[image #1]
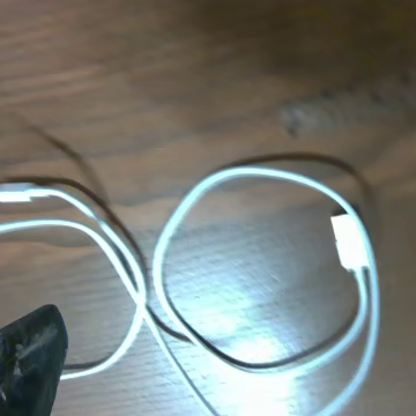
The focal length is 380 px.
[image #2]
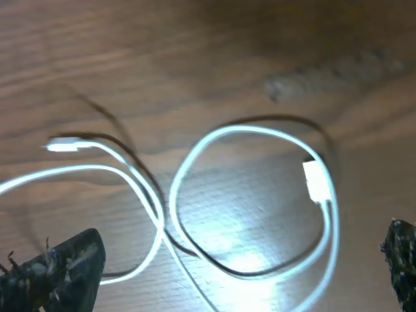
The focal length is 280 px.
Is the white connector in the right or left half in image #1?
right
